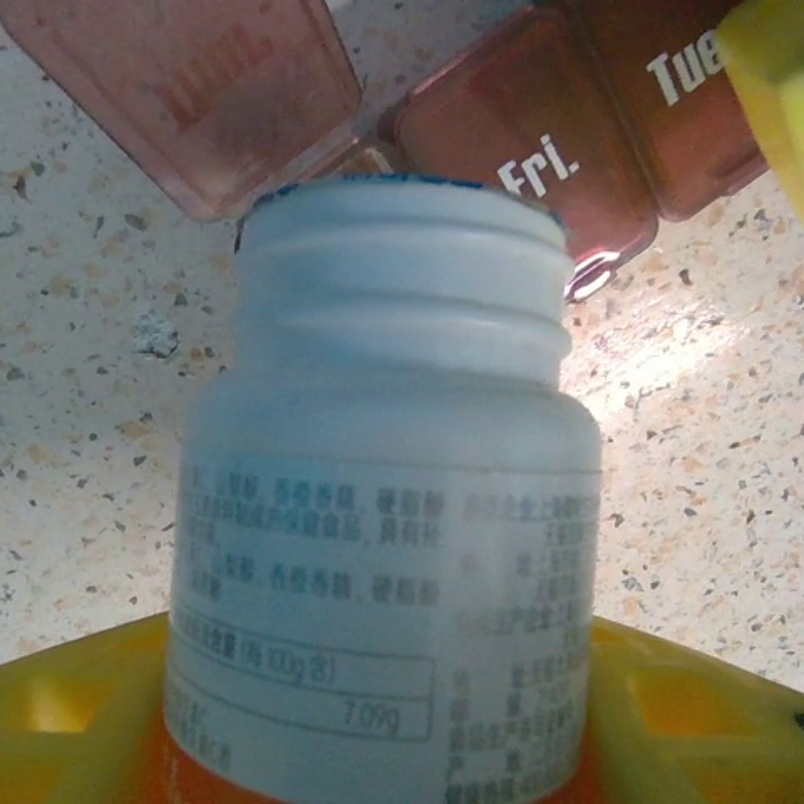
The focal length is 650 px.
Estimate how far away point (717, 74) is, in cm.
9.1
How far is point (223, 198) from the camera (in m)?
0.087
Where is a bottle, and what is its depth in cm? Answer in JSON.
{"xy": [387, 520], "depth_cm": 5.3}
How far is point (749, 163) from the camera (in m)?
0.097
